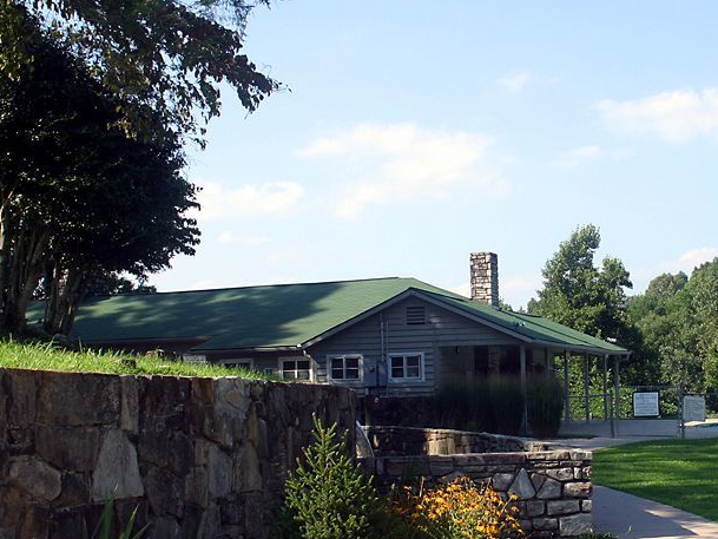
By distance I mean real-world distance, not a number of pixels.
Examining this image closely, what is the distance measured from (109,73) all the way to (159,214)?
4.23m

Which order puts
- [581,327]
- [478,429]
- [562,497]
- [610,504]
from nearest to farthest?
[562,497] < [610,504] < [478,429] < [581,327]

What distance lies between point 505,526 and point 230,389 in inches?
133

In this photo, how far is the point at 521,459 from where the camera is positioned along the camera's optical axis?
405 inches

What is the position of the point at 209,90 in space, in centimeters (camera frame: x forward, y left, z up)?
(1824, 251, 301)

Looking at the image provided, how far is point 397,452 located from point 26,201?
9.12 m

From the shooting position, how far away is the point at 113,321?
112 feet

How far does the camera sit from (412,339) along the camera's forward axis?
30.0 meters

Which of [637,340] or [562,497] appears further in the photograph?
[637,340]

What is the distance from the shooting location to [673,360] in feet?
219

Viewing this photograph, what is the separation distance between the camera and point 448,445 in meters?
13.9

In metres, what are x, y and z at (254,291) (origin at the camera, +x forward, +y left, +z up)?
(36.39, 3.55, -0.78)

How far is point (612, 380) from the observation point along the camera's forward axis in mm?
46916

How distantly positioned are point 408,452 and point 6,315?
883 centimetres

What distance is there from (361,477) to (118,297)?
103ft

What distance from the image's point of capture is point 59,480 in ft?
17.0

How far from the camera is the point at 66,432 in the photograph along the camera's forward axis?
17.4 ft

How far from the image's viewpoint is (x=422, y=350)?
29965mm

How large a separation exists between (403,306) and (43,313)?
1279 cm

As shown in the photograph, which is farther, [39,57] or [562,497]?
[39,57]

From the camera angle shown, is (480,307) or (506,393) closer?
(506,393)

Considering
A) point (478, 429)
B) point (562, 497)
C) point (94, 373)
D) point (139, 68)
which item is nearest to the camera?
point (94, 373)

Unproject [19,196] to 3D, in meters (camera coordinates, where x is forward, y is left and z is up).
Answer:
(19.98, 6.21, 1.33)
